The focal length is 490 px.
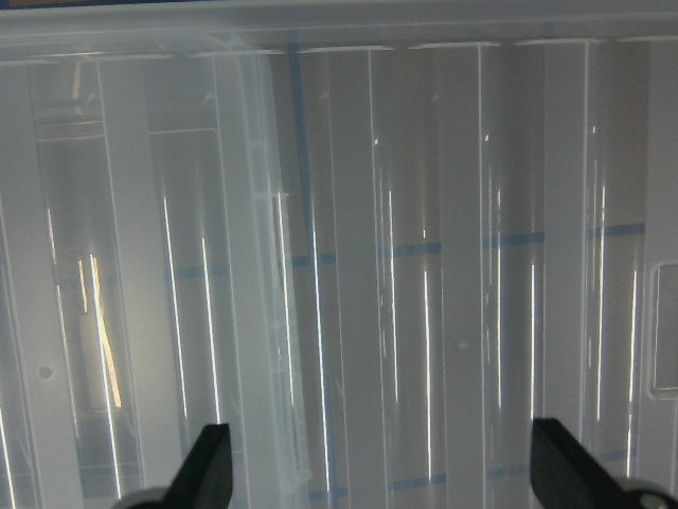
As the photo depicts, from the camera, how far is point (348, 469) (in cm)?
49.9

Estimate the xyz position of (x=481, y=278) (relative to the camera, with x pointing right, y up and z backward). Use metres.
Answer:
(0.137, -0.023, -0.482)

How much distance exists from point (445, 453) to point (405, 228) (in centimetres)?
23.6

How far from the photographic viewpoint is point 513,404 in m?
0.50

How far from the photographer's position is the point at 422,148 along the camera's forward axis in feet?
1.51

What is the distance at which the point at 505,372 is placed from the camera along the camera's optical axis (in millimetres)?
498

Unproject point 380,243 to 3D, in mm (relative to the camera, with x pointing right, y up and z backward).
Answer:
(38, 11, -469)

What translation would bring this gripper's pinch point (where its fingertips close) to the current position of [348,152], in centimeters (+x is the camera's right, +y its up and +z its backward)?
(-0.5, 15.2, -29.4)

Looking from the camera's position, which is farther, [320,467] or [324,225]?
[320,467]

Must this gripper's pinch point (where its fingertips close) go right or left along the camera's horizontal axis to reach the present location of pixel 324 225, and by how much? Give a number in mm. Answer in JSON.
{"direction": "left", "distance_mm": 27}

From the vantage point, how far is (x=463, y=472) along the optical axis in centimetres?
51.0

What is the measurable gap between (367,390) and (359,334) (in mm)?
58

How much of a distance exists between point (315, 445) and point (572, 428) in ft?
0.88

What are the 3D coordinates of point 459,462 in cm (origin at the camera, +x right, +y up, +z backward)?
(12.2, -21.5, -50.8)

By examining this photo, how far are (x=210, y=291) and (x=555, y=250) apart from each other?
33.4 cm

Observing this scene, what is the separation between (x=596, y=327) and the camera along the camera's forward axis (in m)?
0.50

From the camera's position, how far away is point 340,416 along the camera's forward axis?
1.610 feet

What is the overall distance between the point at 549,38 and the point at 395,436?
16.12 inches

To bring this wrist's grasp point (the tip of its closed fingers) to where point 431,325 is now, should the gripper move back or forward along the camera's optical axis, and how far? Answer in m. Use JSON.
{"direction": "forward", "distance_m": 0.325}

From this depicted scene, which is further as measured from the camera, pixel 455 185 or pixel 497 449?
pixel 497 449

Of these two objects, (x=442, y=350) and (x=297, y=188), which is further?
(x=442, y=350)

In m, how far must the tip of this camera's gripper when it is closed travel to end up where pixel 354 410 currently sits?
0.34

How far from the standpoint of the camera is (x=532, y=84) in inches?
18.08

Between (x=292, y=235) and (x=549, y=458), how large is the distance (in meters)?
0.35

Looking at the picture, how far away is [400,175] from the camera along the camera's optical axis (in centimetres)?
46.2
